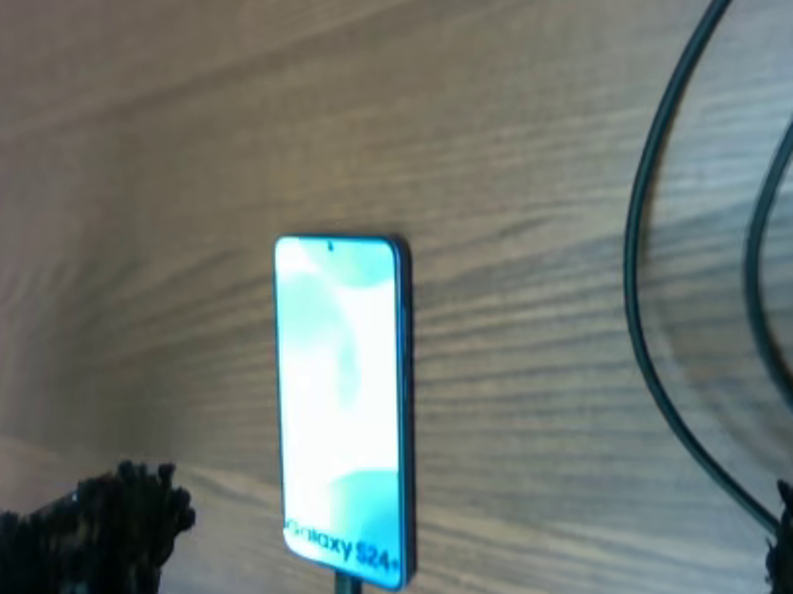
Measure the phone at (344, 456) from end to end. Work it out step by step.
Physical size: about 15.7 cm
Endpoints: (341, 238), (347, 574)
Apparent size = sqrt((347 - 341)^2 + (574 - 238)^2) = 336 px
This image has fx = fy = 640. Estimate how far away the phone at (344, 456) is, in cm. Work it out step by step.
Distance from the camera = focal length * physical size / apparent size = 640 * 15.7 / 336 = 29.9 cm
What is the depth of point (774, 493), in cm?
20.9
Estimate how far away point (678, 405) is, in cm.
22.2
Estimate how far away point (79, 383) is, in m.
0.410
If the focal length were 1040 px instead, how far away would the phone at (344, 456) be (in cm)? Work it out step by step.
Distance from the camera = focal length * physical size / apparent size = 1040 * 15.7 / 336 = 48.6 cm
